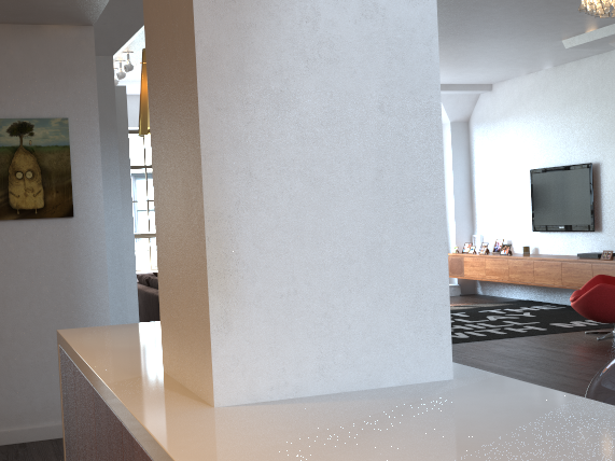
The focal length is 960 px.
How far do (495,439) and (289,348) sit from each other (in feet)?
2.06

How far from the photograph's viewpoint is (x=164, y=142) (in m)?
2.50

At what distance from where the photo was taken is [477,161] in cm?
1387

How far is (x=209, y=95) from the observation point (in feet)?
6.98

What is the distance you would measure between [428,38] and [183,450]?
116 cm

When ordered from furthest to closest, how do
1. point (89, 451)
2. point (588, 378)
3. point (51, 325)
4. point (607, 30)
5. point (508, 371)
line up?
point (607, 30), point (508, 371), point (588, 378), point (51, 325), point (89, 451)

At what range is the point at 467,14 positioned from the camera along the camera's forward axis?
8.49 metres

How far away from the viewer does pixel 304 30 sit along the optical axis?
2.20 m

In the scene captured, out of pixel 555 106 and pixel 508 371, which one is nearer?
pixel 508 371

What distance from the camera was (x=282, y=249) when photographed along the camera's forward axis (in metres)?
2.18

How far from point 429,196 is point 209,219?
545 mm

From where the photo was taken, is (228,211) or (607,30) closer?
(228,211)

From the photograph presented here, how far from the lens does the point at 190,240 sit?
2.27 m

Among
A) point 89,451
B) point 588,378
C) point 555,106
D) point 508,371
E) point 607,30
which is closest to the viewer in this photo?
point 89,451

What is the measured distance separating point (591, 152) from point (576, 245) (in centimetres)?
117

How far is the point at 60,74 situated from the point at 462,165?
9033 mm

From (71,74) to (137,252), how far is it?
7433 millimetres

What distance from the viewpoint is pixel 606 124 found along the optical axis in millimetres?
11027

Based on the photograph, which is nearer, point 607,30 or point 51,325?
point 51,325

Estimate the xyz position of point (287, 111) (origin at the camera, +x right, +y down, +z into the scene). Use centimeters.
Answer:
(-5, -27, 219)

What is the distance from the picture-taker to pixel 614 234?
36.0 feet

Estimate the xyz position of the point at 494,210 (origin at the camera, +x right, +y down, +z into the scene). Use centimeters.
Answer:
(265, -28, 1348)

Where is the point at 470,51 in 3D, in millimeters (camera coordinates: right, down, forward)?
(1783, -1964, 10474)
